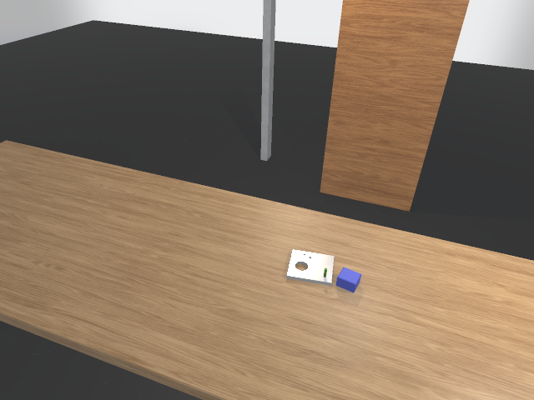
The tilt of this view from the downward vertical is 55 deg.
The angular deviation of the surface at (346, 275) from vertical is 88 deg.
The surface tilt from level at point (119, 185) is 0 deg.
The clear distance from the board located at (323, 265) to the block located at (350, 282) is 0.9 centimetres.
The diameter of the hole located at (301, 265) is 3.0 centimetres.
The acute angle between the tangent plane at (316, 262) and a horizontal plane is 0 deg.
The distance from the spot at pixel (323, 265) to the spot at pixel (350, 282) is 8.3 centimetres.
